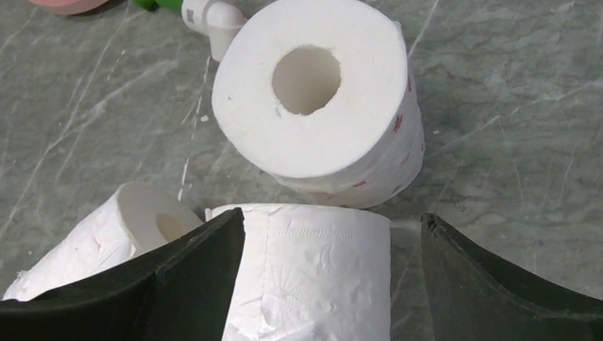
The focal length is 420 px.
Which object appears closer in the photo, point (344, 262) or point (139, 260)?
point (139, 260)

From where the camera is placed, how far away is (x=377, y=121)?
0.204 meters

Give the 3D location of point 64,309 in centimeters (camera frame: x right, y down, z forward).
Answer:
(-3.5, 2.0, 6.4)

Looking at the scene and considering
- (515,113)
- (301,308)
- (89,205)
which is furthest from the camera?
(89,205)

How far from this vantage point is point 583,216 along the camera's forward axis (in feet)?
0.846

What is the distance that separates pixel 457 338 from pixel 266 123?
15.4 centimetres

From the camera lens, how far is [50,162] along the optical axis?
43.2 cm

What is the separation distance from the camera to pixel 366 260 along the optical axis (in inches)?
8.74

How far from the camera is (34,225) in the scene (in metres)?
0.419

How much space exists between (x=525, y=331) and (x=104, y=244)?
250mm

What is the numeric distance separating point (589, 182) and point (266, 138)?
218 millimetres

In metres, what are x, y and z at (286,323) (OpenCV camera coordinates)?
(-0.007, 0.074, 0.202)

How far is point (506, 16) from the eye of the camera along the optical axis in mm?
307

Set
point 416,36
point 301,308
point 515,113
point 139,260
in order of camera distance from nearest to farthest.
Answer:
point 139,260, point 301,308, point 515,113, point 416,36

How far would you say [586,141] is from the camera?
0.877 feet

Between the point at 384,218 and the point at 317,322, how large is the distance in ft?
0.245

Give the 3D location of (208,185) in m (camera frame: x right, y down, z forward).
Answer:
(-0.078, 0.013, 0.363)

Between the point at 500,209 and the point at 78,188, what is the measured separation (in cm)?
37.2

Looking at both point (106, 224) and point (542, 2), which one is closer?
point (106, 224)

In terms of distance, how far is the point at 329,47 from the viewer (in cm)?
22.2

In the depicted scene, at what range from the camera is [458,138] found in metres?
0.299

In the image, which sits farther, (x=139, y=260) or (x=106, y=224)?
(x=106, y=224)

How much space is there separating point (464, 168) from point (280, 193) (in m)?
0.145
